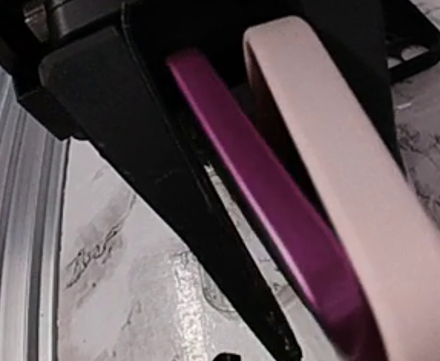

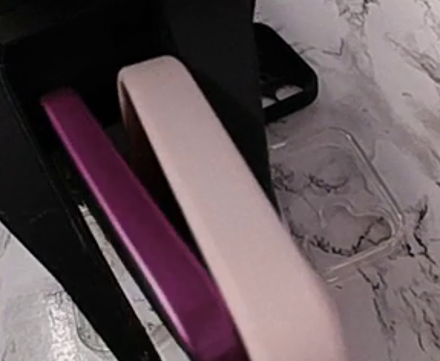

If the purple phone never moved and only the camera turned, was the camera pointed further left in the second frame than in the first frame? No
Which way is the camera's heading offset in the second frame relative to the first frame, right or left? Right
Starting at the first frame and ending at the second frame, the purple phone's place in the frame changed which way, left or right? Left
